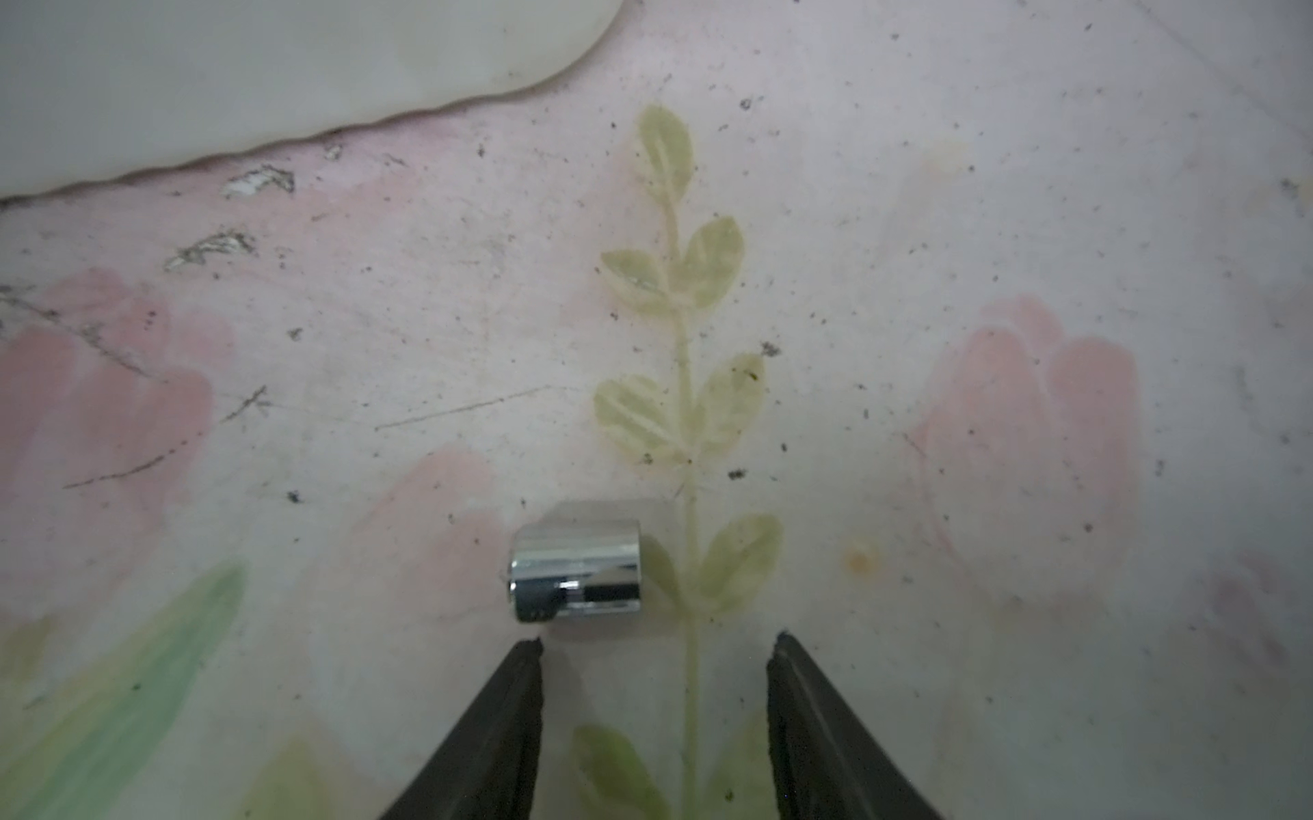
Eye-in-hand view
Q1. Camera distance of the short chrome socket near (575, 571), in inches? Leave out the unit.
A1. 3.8

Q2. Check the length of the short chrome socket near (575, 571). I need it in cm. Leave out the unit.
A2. 2.8

